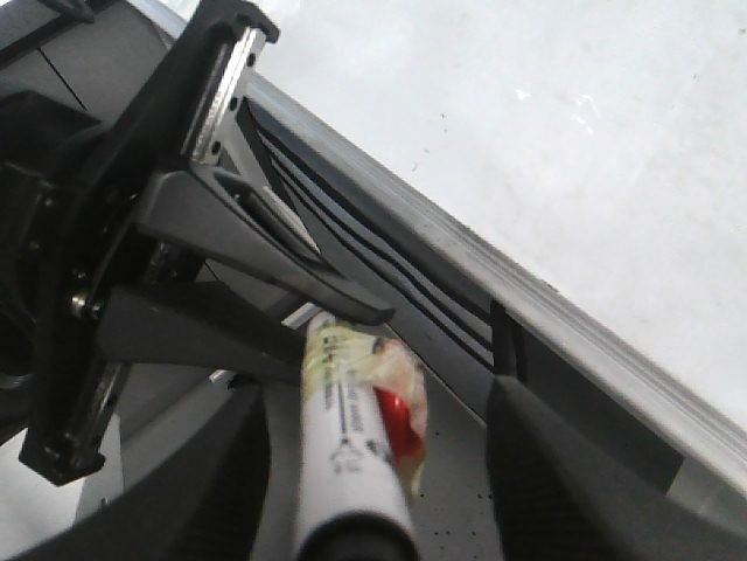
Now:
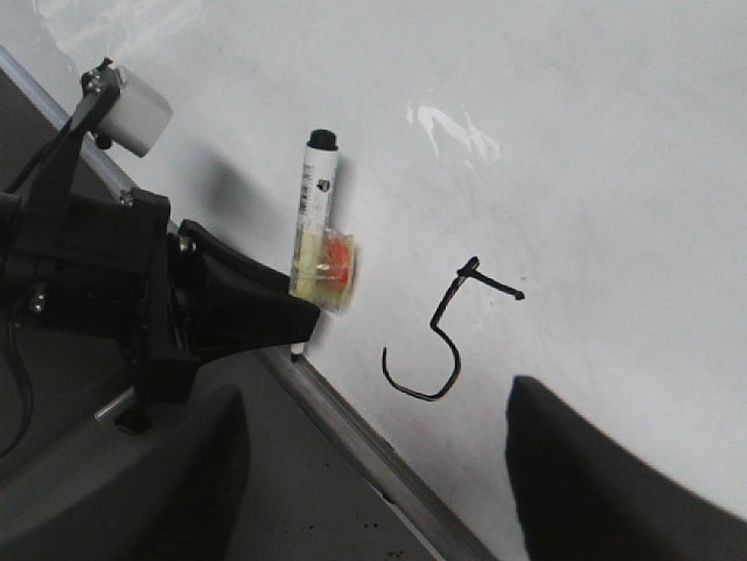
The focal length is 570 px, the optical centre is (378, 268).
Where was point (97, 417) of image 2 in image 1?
[212, 379]
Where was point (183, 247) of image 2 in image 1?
moved
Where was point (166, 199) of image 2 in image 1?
moved
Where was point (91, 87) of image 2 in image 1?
moved
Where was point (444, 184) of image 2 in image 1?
out of view
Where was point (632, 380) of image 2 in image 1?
out of view
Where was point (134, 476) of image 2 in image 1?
on the gripper
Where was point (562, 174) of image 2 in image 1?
out of view
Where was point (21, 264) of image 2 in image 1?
moved
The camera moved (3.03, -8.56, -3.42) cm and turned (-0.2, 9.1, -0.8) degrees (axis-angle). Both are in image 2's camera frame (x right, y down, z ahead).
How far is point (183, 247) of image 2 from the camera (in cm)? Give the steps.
Match in image 1: it moved, so can't triangulate
Estimated depth ~ 29.2 cm
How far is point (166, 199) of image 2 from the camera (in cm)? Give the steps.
Match in image 1: it moved, so can't triangulate
Estimated depth ~ 26.8 cm
